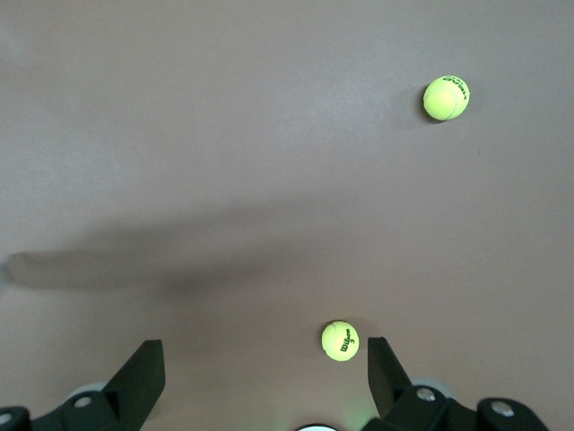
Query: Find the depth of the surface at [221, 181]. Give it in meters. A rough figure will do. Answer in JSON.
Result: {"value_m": 0.62}
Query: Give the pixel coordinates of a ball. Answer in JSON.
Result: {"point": [340, 341]}
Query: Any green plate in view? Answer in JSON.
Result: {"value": false}
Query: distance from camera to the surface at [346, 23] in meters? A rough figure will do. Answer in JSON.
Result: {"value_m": 0.56}
